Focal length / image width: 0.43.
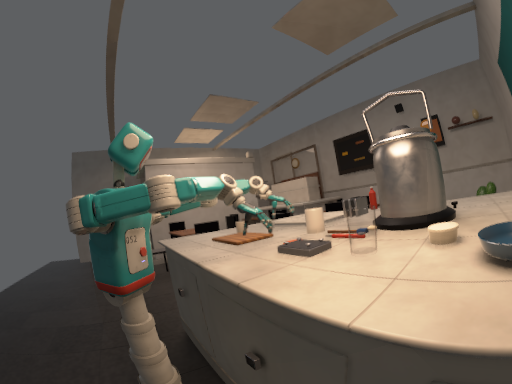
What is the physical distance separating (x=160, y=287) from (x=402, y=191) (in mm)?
3401

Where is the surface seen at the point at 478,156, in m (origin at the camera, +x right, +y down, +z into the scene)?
(4.597, -0.733, 2.788)

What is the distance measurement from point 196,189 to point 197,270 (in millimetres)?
662

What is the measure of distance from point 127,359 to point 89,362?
0.354 metres

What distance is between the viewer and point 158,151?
6.727 meters

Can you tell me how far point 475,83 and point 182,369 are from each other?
6.416 m

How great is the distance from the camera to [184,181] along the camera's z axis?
19.63 inches

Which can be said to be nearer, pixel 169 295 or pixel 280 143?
pixel 169 295

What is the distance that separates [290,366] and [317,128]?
6740mm

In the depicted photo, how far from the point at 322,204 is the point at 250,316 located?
168.30 inches

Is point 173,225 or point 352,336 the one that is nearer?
point 352,336

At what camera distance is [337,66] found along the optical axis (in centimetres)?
329.8

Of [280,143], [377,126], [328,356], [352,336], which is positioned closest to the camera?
[352,336]

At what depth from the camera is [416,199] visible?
0.789m

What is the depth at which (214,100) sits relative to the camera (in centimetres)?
422.1

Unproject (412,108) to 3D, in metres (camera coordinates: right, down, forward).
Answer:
(3.672, -1.959, 3.947)

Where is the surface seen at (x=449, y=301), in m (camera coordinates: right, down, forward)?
(0.320, 0.181, 0.227)

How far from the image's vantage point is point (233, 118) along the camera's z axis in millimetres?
5353

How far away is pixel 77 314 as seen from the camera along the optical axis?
5.825ft

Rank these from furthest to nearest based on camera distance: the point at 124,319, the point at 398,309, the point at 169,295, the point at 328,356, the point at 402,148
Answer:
the point at 169,295, the point at 402,148, the point at 124,319, the point at 328,356, the point at 398,309

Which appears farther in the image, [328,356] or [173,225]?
[173,225]

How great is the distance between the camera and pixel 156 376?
0.485 meters

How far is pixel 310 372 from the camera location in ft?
1.317
